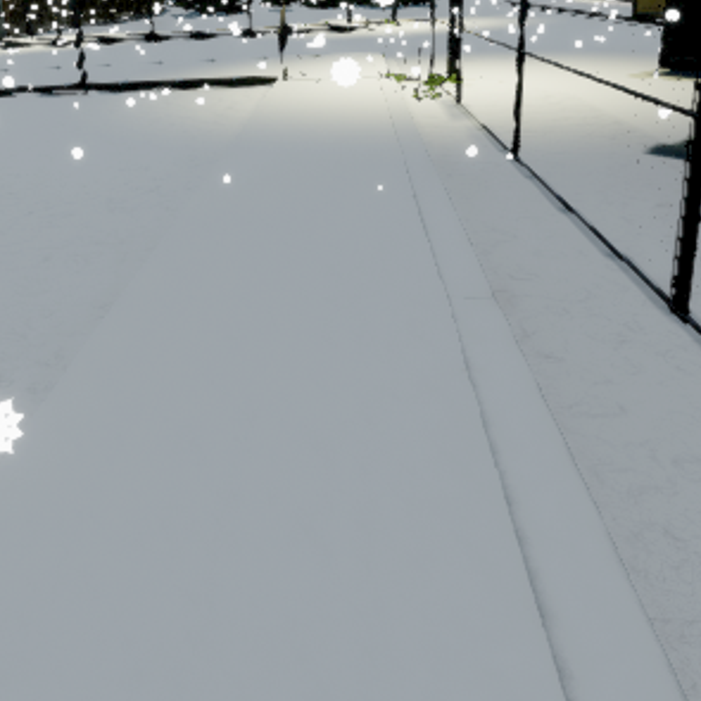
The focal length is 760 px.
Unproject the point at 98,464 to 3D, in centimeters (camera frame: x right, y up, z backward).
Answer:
(-130, -57, -387)

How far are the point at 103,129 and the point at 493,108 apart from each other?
24.1 ft

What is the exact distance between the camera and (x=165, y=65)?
22.8 metres

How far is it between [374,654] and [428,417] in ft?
5.20

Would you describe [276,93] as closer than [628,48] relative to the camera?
Yes

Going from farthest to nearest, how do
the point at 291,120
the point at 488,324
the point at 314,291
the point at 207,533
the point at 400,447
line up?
1. the point at 291,120
2. the point at 314,291
3. the point at 488,324
4. the point at 400,447
5. the point at 207,533

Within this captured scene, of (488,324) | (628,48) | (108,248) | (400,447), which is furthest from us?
(628,48)

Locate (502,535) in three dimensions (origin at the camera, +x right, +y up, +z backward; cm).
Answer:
(61, -74, -351)

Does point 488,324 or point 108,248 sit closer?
point 488,324

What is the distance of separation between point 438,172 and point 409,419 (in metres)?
6.20

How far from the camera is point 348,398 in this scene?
4.48m

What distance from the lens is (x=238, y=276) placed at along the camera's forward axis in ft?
20.3

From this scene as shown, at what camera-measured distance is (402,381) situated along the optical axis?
4661 mm

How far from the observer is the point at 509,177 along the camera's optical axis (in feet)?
31.4

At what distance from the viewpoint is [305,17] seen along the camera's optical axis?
5182 centimetres

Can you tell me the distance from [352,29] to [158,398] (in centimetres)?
3715

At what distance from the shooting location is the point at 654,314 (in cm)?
591

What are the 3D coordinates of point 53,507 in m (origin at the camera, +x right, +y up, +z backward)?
(-1.40, -0.72, -3.55)

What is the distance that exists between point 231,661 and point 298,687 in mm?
258

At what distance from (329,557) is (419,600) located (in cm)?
40

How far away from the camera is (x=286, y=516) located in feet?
11.7

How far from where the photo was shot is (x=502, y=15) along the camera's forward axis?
44576 millimetres

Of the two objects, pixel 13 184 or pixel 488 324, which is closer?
pixel 488 324
